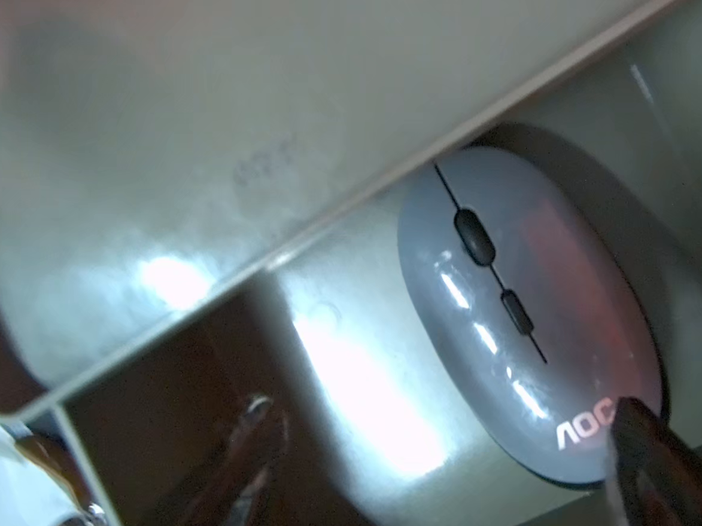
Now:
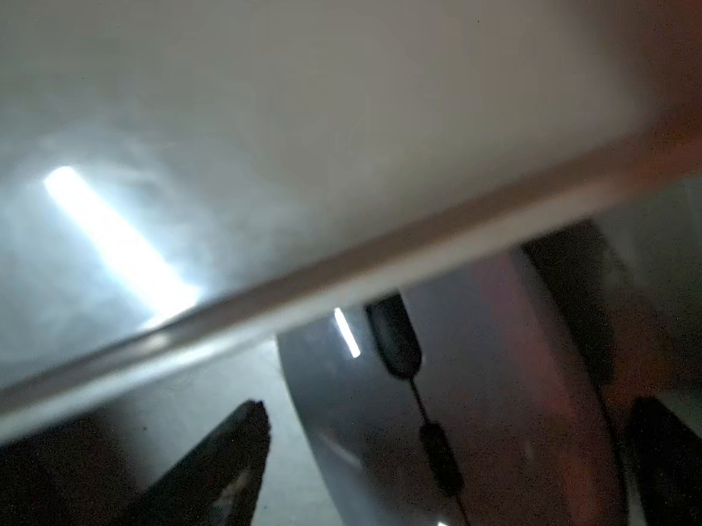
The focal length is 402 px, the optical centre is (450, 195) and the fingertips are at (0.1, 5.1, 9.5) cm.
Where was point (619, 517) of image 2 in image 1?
[653, 360]
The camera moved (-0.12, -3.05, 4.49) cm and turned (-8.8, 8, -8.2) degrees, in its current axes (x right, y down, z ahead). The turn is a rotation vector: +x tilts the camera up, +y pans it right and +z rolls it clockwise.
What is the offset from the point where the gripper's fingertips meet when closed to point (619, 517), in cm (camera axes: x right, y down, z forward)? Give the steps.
Same point in image 1: (653, 360)
Lens distortion: small
With the camera's turn undone = (653, 360) rotated by (8.8, -8, 8.2) degrees = (560, 305)
Shift in y = 305 - 517 = -212 px
Pixels from centre = 305 - 195 = 110 px
Depth = (focal length * move down - pixels from centre * move ahead) / shift = (402 * (-3.05) - 110 * 4.49) / (-212) = (-1226.1 - 493.9) / (-212) = -1720 / (-212) = 8.1 cm
Right of the camera ≈ 3.4 cm
Down from the camera ≈ 6.1 cm
From the fingertips = (right, down, depth) - fingertips = (3.4, 6.1, 8.1) - (0.1, 5.1, 9.5) = (3.3, 1.0, -1.4) cm
Is that point where the fingertips would close? maybe
